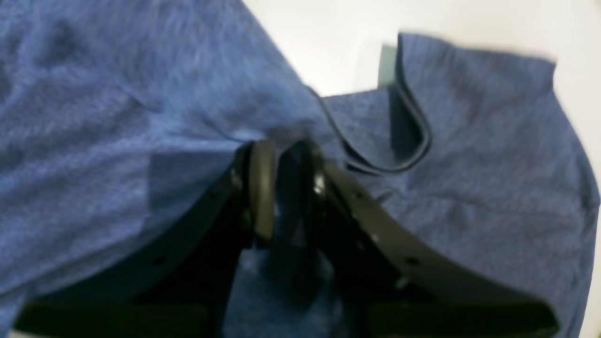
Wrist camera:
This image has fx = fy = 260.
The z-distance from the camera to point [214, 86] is 0.11 metres.
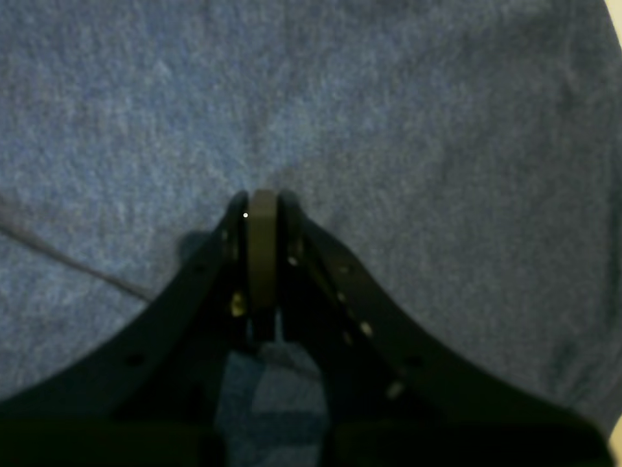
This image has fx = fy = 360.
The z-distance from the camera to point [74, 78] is 0.12 metres.
